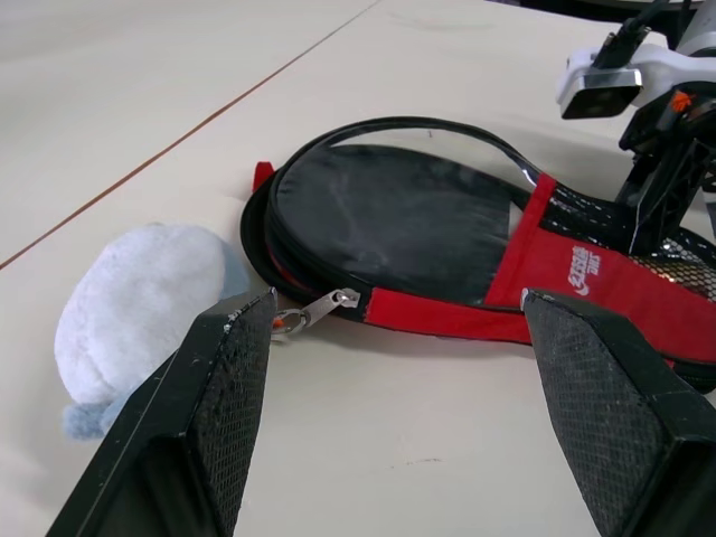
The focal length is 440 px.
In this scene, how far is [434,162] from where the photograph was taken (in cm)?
28.5

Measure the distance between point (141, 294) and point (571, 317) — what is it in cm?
15.3

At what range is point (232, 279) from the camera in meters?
0.191

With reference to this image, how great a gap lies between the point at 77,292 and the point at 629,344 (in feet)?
0.605

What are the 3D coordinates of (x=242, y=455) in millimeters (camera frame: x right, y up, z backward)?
(-20, -32, -76)

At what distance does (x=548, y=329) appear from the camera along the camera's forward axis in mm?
91

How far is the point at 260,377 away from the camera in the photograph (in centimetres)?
9.0

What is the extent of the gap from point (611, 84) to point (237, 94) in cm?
28.4

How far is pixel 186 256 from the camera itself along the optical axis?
7.21 inches

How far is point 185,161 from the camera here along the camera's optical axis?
0.303 meters

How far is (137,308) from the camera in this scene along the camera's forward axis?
16.8 cm

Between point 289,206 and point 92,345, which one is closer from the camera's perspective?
point 92,345

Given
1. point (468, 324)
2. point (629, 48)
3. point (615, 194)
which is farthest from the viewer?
point (615, 194)

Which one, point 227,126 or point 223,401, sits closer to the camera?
point 223,401

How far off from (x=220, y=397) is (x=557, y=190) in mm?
256

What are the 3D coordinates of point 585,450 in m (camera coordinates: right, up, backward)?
(0.040, -0.031, -0.075)

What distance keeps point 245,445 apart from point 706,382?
0.749ft

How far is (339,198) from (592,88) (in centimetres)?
16.9

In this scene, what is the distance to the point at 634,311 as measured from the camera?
0.221 meters

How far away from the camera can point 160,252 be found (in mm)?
182

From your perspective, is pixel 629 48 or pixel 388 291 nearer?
pixel 388 291

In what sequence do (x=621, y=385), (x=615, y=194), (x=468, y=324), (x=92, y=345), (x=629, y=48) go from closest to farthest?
1. (x=621, y=385)
2. (x=92, y=345)
3. (x=468, y=324)
4. (x=629, y=48)
5. (x=615, y=194)

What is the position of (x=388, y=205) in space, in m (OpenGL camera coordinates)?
(0.019, 0.038, -0.255)
